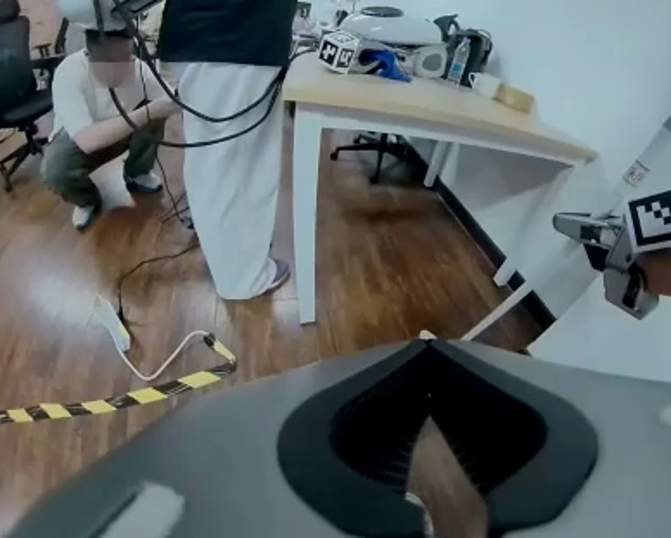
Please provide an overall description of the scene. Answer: The photo shows an indoor workspace with a wooden floor, where one person crouches on the left and another stands beside a table holding assorted items. Cables and striped tape run along the floor, and office chairs are visible in the background. A grey surface with a dark opening fills the foreground, and a metallic gripper appears at the right edge.
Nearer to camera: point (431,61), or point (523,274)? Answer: point (431,61)
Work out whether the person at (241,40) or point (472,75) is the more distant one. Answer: point (472,75)
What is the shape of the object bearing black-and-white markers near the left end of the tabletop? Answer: The object bearing the black-and-white markers is shaped like a cube.
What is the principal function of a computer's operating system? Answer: An operating system manages a computer's hardware and provides services to the programs that run on it.
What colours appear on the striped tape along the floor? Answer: The striped tape on the floor is yellow and black.
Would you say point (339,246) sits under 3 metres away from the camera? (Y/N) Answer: Y.
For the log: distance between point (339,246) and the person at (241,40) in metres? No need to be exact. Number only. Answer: 0.92
